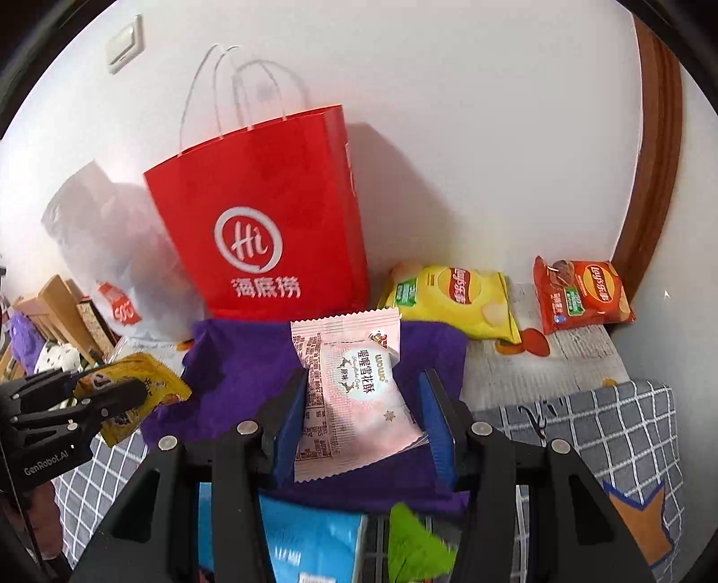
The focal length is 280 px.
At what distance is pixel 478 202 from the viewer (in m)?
0.334

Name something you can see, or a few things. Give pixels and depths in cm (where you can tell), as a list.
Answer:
- green packet (418, 543)
- yellow chip bag (453, 296): 34.3 cm
- purple bag (234, 359): 34.5 cm
- blue packet (310, 538): 14.1 cm
- pink snack packet (355, 399): 11.6 cm
- yellow packet (148, 377): 13.8 cm

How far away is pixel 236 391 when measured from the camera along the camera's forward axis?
308mm

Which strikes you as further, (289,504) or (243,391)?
(243,391)

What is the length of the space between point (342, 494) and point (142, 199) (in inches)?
18.56

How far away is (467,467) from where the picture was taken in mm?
61

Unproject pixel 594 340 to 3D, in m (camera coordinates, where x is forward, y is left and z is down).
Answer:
(0.306, -0.343, 0.052)

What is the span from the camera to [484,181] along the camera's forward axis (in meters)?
0.313

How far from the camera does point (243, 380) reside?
0.319 m

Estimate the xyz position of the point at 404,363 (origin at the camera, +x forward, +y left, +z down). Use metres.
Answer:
(0.313, -0.046, 0.067)

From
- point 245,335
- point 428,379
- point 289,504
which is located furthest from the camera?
point 245,335

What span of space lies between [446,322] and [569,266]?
23.9 cm

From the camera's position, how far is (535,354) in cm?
30.7

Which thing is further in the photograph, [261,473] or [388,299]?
[388,299]

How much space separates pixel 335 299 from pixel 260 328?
11.9cm

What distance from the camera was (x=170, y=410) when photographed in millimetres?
253

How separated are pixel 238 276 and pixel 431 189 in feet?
0.880

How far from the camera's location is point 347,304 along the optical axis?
32.0 centimetres
